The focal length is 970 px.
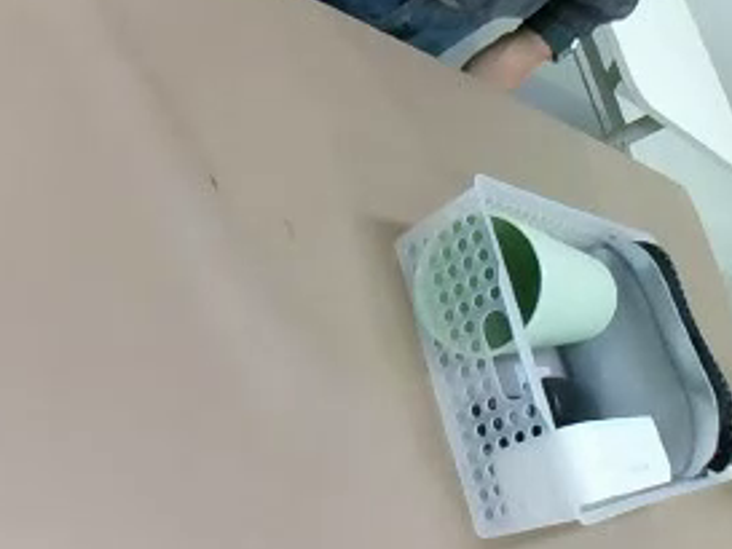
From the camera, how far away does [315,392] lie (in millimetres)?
499

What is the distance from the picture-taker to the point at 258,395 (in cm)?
46.5

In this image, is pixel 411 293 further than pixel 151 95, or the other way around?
pixel 411 293

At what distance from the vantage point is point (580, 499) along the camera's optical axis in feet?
1.711

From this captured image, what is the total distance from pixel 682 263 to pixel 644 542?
1.395 ft

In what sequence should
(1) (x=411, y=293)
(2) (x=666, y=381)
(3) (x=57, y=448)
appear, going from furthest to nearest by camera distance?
1. (2) (x=666, y=381)
2. (1) (x=411, y=293)
3. (3) (x=57, y=448)

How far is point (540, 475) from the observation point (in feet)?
1.711

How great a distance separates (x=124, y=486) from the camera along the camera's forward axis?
1.256ft

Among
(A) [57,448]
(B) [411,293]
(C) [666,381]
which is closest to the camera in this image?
(A) [57,448]

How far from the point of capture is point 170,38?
516 millimetres

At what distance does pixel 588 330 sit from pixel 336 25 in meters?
0.275

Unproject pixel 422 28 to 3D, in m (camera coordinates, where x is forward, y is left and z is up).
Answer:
(0.829, -0.046, 0.215)

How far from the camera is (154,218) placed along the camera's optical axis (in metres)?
0.458

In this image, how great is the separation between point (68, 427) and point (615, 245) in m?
0.476

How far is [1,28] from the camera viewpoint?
42.2 cm

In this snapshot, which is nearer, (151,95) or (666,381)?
(151,95)

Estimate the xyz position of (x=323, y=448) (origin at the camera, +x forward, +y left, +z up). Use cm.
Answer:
(48.4, 2.3, -8.7)

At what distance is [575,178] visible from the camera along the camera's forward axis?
0.896 m

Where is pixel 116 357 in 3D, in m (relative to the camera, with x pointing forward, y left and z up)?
(0.407, 0.107, -0.035)

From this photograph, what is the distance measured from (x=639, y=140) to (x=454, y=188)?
92.3cm

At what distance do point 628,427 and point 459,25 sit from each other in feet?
1.341

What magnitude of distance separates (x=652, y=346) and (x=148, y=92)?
0.406 m
